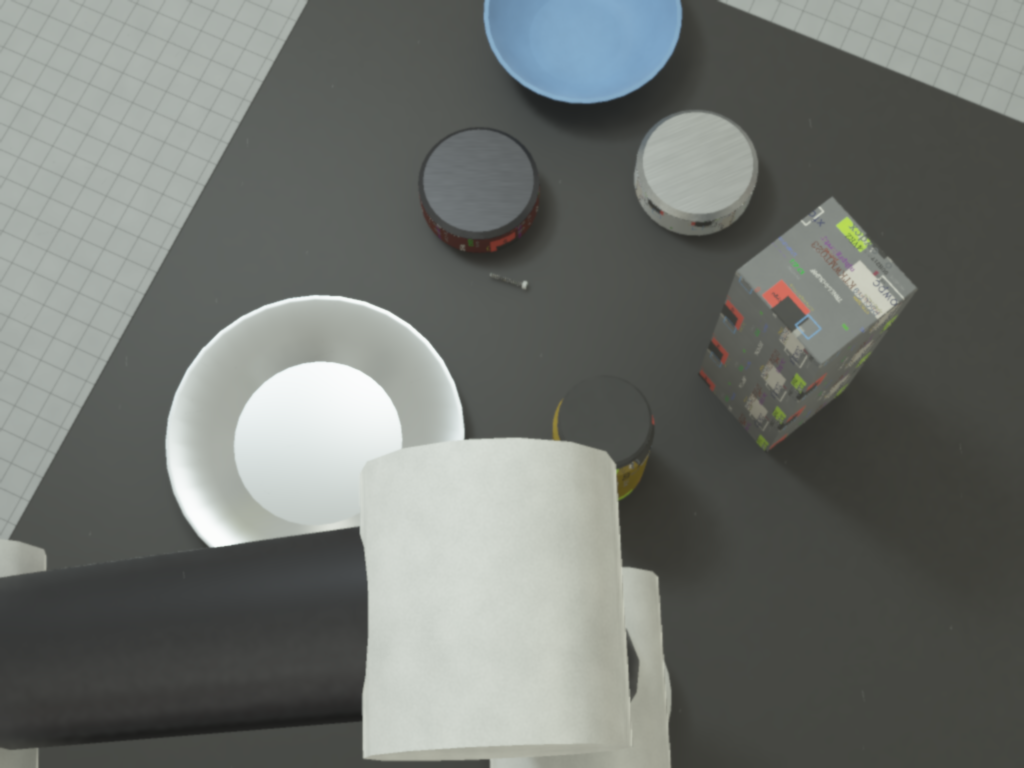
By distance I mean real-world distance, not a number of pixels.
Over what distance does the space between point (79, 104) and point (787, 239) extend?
4.000ft

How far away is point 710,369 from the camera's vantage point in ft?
3.409

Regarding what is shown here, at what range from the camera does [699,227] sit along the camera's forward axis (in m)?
1.082

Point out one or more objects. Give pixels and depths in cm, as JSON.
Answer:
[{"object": "plate", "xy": [300, 417], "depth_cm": 106.3}, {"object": "can", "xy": [695, 172], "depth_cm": 107.7}]

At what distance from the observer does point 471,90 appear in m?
1.135

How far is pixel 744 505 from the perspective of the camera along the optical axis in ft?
3.435

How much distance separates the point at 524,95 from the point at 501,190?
3.86 inches

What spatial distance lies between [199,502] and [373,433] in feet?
0.412

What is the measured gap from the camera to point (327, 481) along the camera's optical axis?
1050 mm

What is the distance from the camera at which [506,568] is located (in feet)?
1.752

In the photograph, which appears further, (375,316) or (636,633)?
(375,316)

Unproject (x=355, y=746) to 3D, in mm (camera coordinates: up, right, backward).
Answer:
(-236, -102, -1006)

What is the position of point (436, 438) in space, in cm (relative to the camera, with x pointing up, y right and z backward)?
(-3.7, -5.1, -104.8)

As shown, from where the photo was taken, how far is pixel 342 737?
1.007 meters

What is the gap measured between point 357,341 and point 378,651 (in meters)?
0.540

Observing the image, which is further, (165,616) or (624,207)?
(624,207)

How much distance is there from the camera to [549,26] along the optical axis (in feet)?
3.753

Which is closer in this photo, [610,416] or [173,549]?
[610,416]
